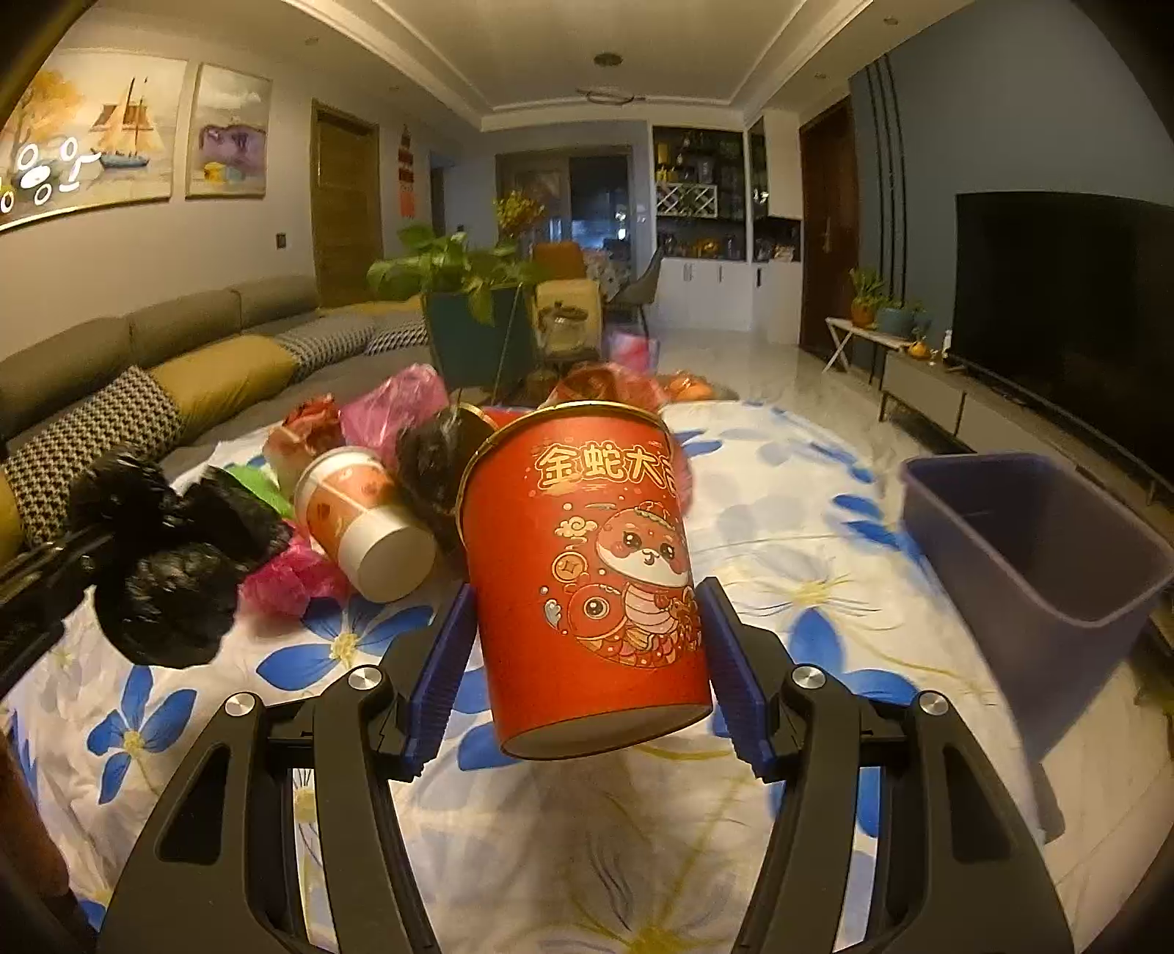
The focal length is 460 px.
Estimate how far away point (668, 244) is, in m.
4.442
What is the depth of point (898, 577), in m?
0.208
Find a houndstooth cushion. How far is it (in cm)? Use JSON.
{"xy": [332, 339], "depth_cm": 182.2}
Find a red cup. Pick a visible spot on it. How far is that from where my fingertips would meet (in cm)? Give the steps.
Where the fingertips would meet: pixel (589, 606), depth ≈ 12.9 cm
Red cup: pixel (569, 511), depth ≈ 10.5 cm
Forward = object depth − fingertip depth = 10.5 − 12.9 = -2.4 cm
Right of the fingertips ≈ -0.5 cm
Down from the fingertips ≈ -2.9 cm
Straight-line distance = √(forward² + right² + down²) = √((-2.4)² + (-0.5)² + (-2.9)²) = 3.8 cm
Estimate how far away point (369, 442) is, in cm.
31.7
